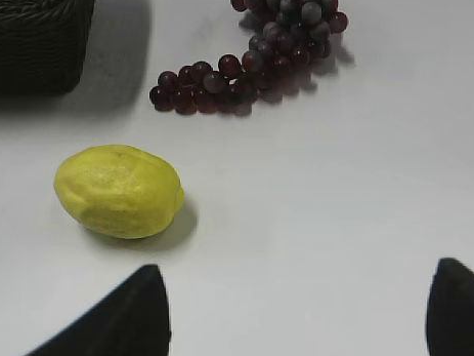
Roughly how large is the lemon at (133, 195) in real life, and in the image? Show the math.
Actual span ~ 8.3 cm
Endpoints: (57, 170), (177, 210)
Apparent span = sqrt((177 - 57)**2 + (210 - 170)**2) = 126 px
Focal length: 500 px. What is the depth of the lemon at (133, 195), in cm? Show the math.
Distance = focal length * actual span / apparent span = 500 * 8.3 / 126 = 32.9 cm
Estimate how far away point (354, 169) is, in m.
0.423
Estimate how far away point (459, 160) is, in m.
0.436
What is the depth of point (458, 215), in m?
0.403
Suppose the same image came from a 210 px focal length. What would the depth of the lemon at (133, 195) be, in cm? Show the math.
Distance = focal length * actual span / apparent span = 210 * 8.3 / 126 = 13.8 cm
